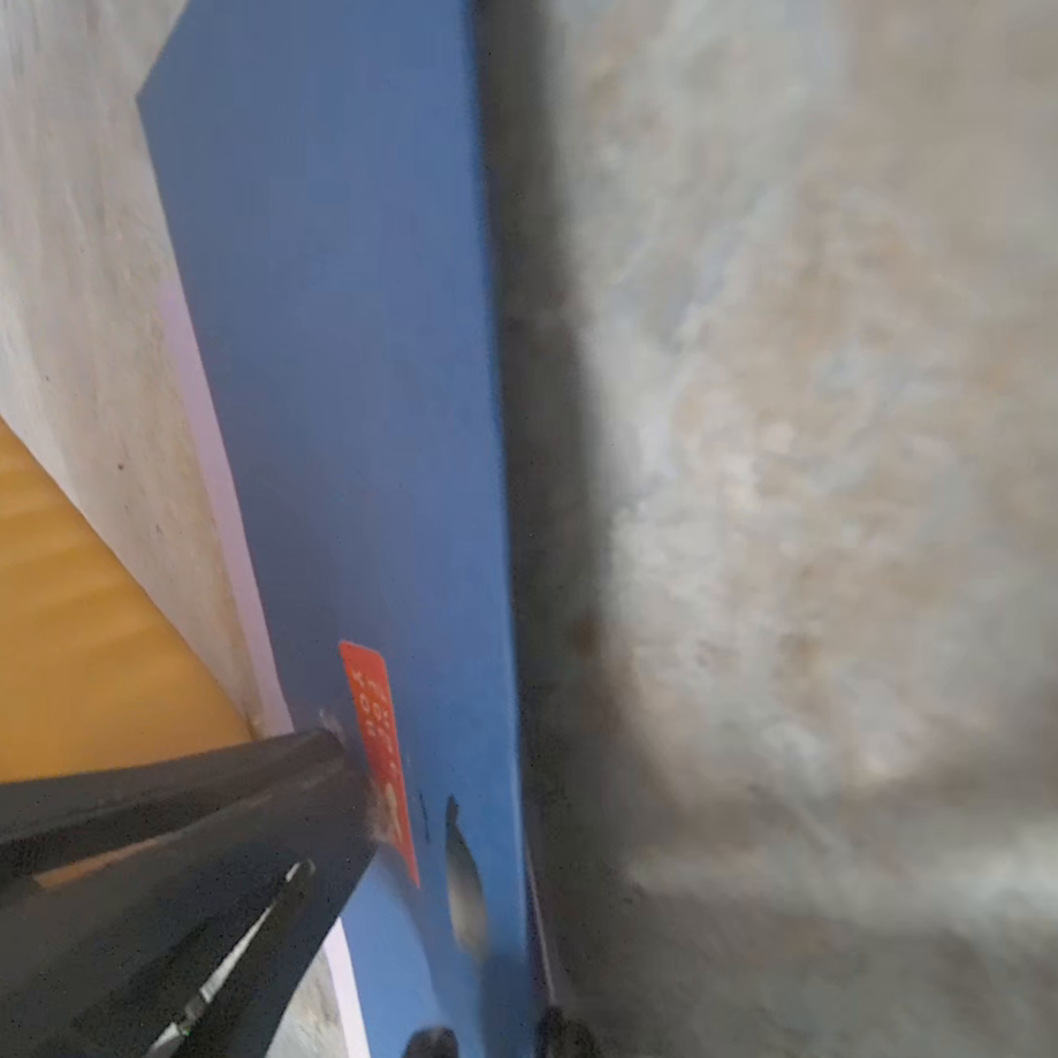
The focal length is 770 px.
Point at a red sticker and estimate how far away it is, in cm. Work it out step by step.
Position in the image: (362, 664)
Edge pixels: (360, 646), (417, 884)
Apparent span = √((417 - 360)² + (884 - 646)²) = 245 px
True span ≈ 4.2 cm
Depth = focal length × true span / apparent span = 770 × 4.2 / 245 = 13.2 cm
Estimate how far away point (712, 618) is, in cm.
6.9
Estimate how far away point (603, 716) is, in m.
0.087
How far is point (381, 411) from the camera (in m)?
0.096
